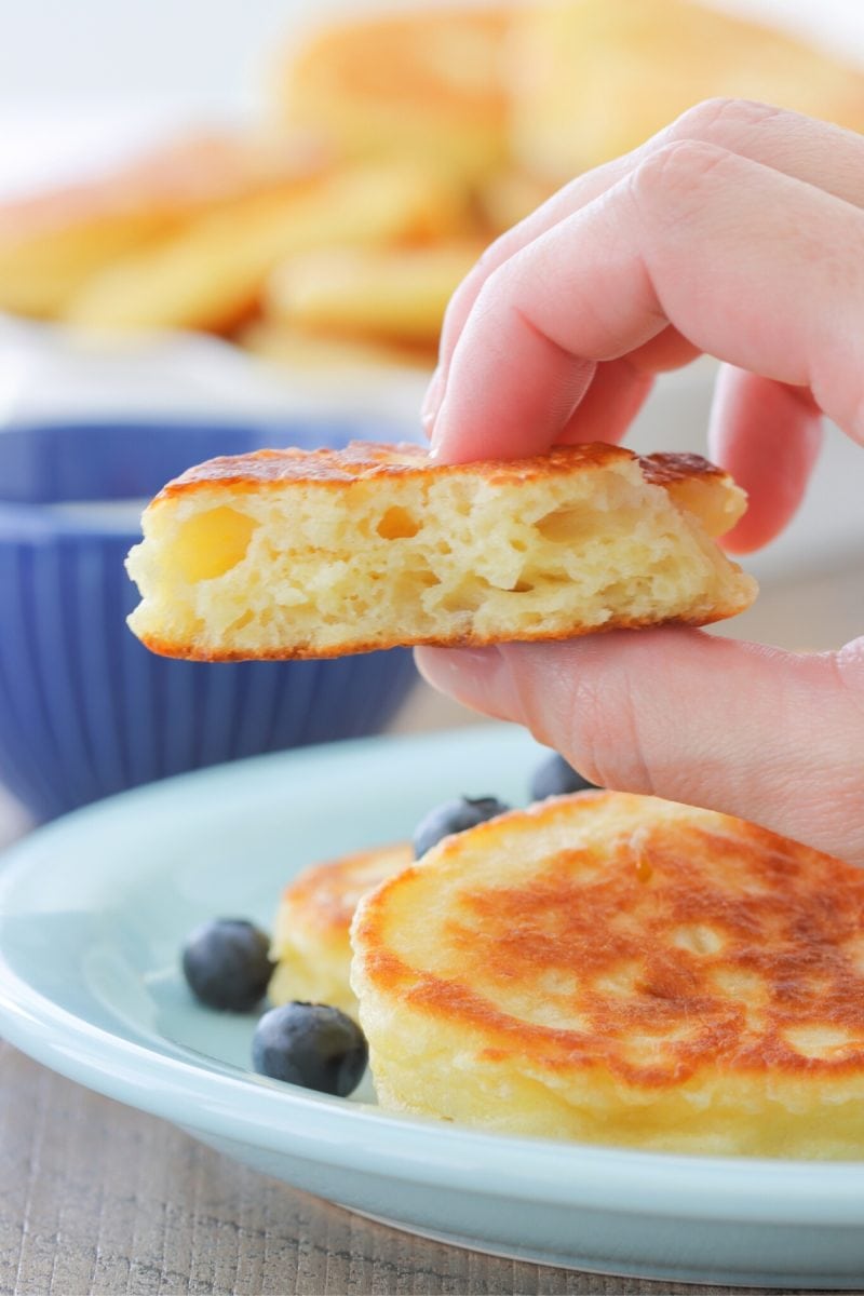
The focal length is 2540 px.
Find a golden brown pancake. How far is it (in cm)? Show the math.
Pixel: (429, 551)
Edge pixels: (129, 566), (740, 514)
Apparent size = sqrt((740 - 129)^2 + (566 - 514)^2) = 613 px
Actual size ≈ 7.6 cm
Distance from the camera = focal length * actual size / apparent size = 2540 * 7.6 / 613 = 31.5 cm
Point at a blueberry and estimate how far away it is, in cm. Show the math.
Pixel: (311, 1048)
Edge pixels: (255, 1031), (365, 1063)
Apparent size = sqrt((365 - 255)^2 + (1063 - 1031)^2) = 115 px
Actual size ≈ 1.5 cm
Distance from the camera = focal length * actual size / apparent size = 2540 * 1.5 / 115 = 33.1 cm
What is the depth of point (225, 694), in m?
0.48
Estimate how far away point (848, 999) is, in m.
0.32
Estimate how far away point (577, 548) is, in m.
0.32
